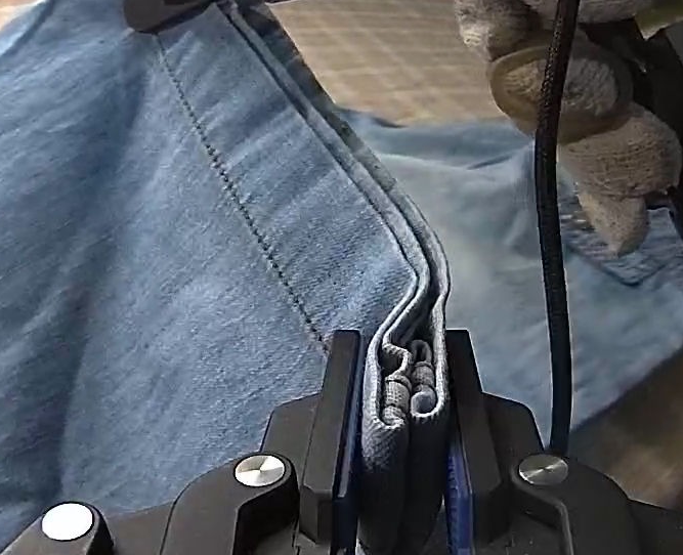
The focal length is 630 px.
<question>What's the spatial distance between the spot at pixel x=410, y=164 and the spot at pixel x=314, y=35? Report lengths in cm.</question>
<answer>24.3</answer>
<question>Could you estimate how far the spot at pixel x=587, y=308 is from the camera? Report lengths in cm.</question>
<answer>29.4</answer>
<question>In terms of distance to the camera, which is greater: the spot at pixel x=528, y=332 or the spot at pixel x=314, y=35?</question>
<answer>spot at pixel x=314, y=35</answer>
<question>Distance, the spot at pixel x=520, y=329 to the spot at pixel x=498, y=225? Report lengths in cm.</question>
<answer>6.8</answer>
